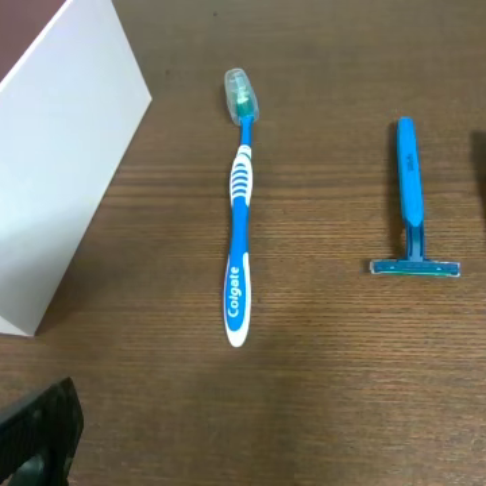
[request] With the camera held level facing north, which way from centre lies the handle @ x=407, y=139, west or east?
a) east
b) west
[reply] a
[request] Should someone who says the handle appears left of the gripper in the wrist camera view be corrected?
a) yes
b) no
[reply] a
